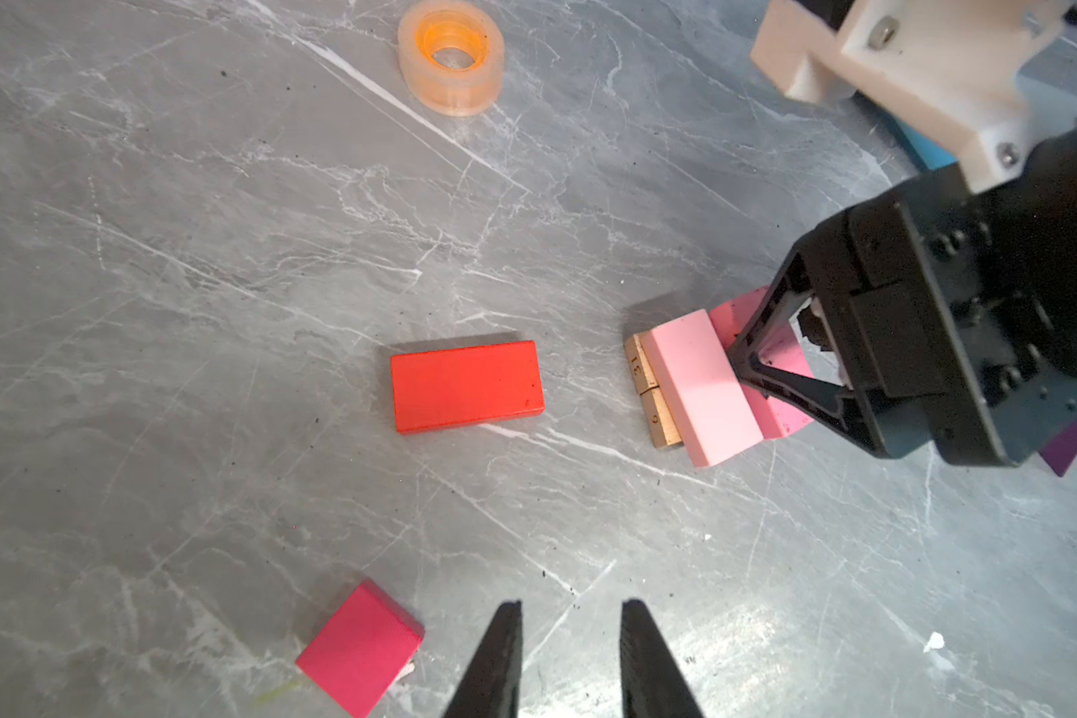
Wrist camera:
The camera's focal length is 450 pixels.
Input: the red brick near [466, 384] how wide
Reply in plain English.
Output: It measures about 0.031 m.
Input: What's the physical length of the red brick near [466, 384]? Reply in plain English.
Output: About 0.060 m, I think.
